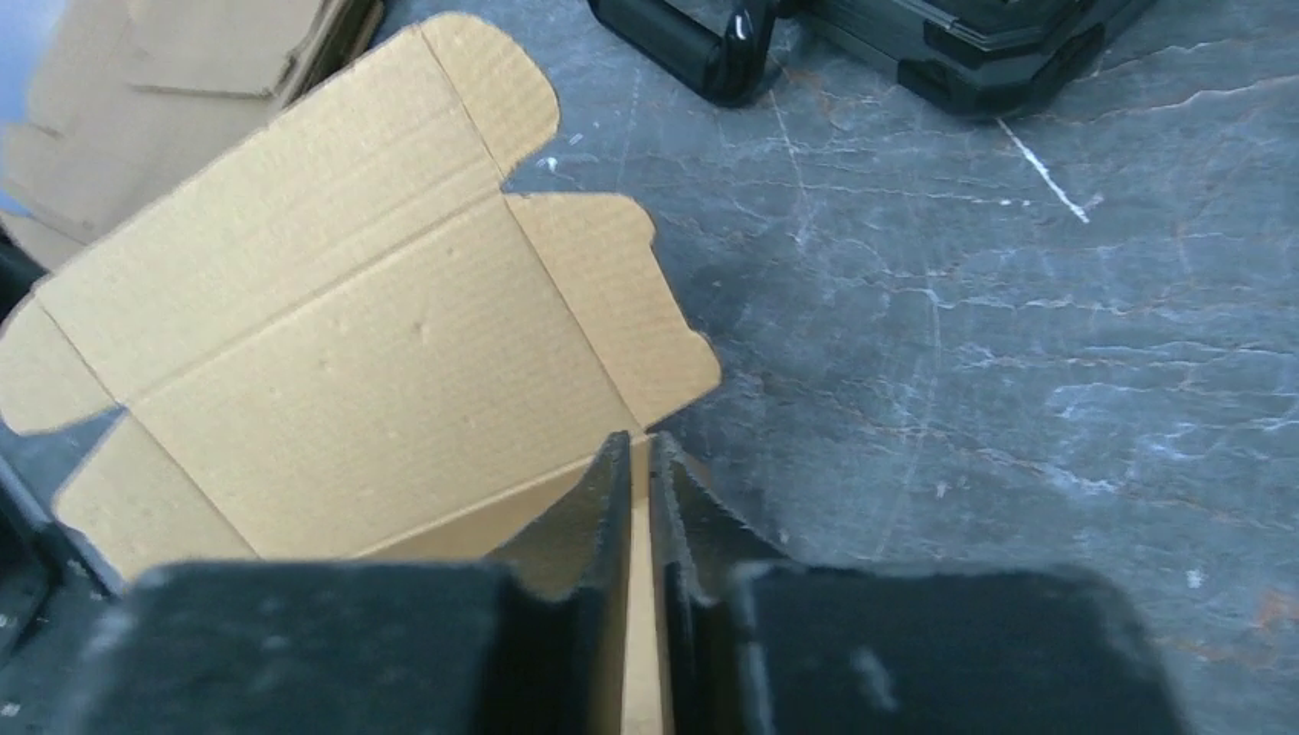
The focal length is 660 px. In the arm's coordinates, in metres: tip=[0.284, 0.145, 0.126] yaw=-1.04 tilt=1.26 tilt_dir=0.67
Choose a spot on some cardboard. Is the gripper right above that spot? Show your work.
Cardboard: at (376, 336)
Going straight down, the gripper lands at: (761, 510)
Error right in the image ≈ -0.089 m
Error up in the image ≈ 0.043 m
Image right, in the arm's axes = (cos(yaw), sin(yaw)) = (cos(-1.04), sin(-1.04)) = (0.506, -0.862)
Image up, in the arm's axes = (-sin(yaw), cos(yaw)) = (0.862, 0.506)
Move = error right × image right + error up × image up = -0.089 × (0.506, -0.862) + 0.043 × (0.862, 0.506) = (-0.008, 0.098) m
Goal = tip + move = (0.284, 0.145) + (-0.008, 0.098) = (0.276, 0.243) m
Length of the move = √((-0.008)² + 0.098²) = 0.098 m
Lined up (within 0.02 m)? 0.098 ≥ 0.02, so no
